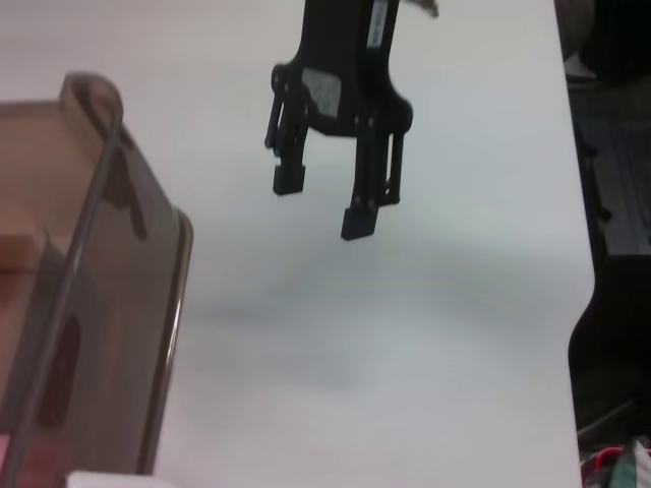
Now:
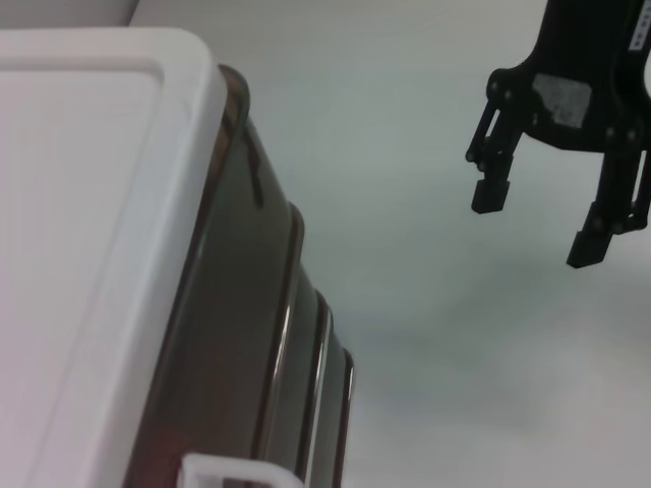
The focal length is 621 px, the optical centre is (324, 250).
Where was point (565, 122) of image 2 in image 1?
[326, 112]
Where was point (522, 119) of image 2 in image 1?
[298, 109]
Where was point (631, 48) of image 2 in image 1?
[369, 44]
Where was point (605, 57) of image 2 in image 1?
[347, 53]
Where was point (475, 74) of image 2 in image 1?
hidden
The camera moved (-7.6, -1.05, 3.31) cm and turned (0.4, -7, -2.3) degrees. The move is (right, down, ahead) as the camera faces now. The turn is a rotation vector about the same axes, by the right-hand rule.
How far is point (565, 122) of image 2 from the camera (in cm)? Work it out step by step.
Same point in image 1: (326, 112)
Lens distortion: small
With the camera's turn undone = (326, 112) rotated by (-0.4, 7, 2.3) degrees = (408, 117)
Shift in x = 408 - 565 = -157 px
Pixels from centre = 408 - 324 = 84 px
Depth = (focal length · move right - pixels from centre · move ahead) / shift = (621 · (-7.6) - 84 · 3.31) / (-157) = (-4719.6 - 278.04) / (-157) = -4997.64 / (-157) = 31.8 cm
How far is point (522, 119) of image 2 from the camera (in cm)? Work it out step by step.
Same point in image 1: (298, 109)
Lens distortion: small
With the camera's turn undone = (298, 109) rotated by (-0.4, 7, 2.3) degrees = (380, 114)
Shift in x = 380 - 522 = -142 px
Pixels from centre = 380 - 324 = 56 px
Depth = (focal length · move right - pixels from centre · move ahead) / shift = (621 · (-7.6) - 56 · 3.31) / (-142) = (-4719.6 - 185.36) / (-142) = -4904.96 / (-142) = 34.5 cm
